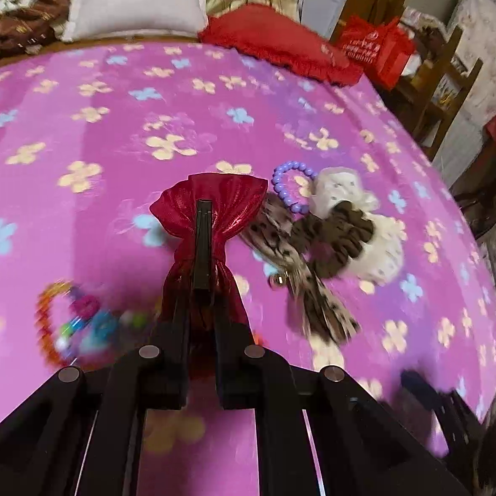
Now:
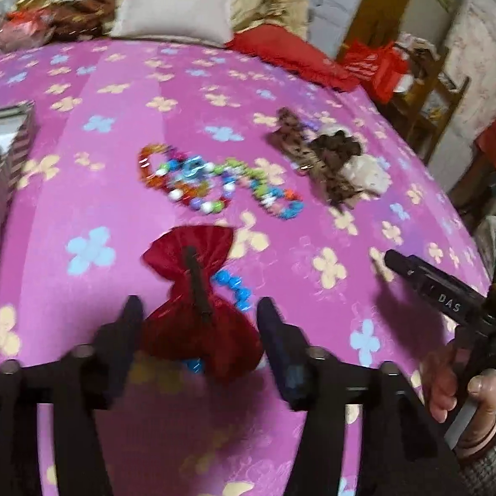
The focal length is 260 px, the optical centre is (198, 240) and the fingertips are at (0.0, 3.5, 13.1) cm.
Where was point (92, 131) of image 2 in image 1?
out of view
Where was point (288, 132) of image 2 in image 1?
[263, 222]
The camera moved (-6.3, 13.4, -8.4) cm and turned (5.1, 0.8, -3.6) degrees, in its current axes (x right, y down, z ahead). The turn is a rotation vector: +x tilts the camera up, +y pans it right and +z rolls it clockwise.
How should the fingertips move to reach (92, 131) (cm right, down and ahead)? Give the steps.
Match in image 1: out of view, so can't triangulate
Depth ≈ 24.9 cm
Right of the camera ≈ -11.5 cm
Down from the camera ≈ -11.9 cm
From the fingertips = (right, down, depth) - fingertips = (-11.5, -11.9, 24.9) - (0.0, 3.5, 13.1) = (-11.5, -15.4, 11.8) cm
Is that point where the fingertips would close? no
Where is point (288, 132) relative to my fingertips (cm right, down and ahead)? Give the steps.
Match in image 1: (263, 222)
Lens distortion: too large to triangulate
Depth ≈ 27.3 cm
Right of the camera ≈ 10.5 cm
Down from the camera ≈ -12.7 cm
From the fingertips = (right, down, depth) - fingertips = (10.5, -12.7, 27.3) - (0.0, 3.5, 13.1) = (10.5, -16.2, 14.2) cm
Is that point where the fingertips would close? no
